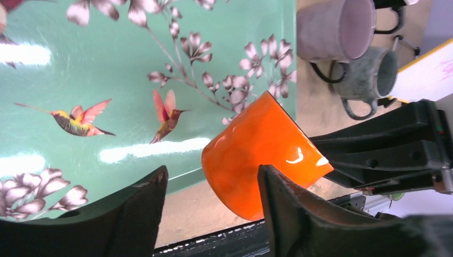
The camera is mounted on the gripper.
In the photo, the orange cup located at (263, 138) is found to the right of the gripper.
From the hand's current position, the mug located at (335, 24) is to the right.
